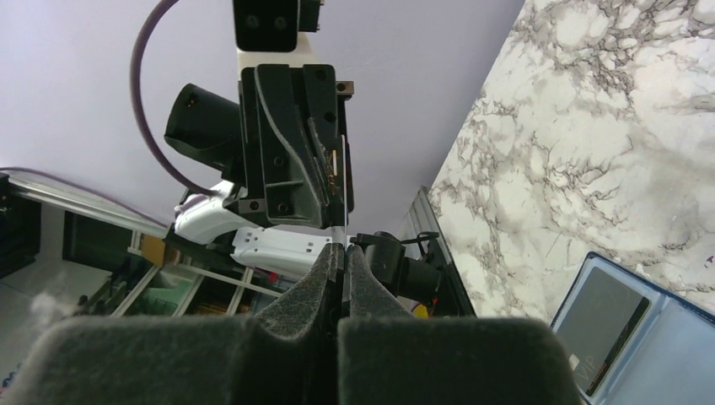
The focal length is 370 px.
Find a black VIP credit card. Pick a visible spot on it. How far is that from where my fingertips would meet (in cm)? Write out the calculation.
Where the fingertips would meet: at (346, 251), depth ≈ 14.9 cm
Black VIP credit card: at (606, 311), depth ≈ 27.3 cm
Forward = object depth - fingertip depth = 27.3 - 14.9 = 12.4 cm
Right of the fingertips ≈ 19.2 cm
Down from the fingertips ≈ 6.2 cm
Straight-line distance = √(forward² + right² + down²) = √(12.4² + 19.2² + 6.2²) = 23.7 cm
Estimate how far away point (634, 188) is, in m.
0.298
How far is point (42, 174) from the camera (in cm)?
79.3
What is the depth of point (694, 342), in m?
0.209
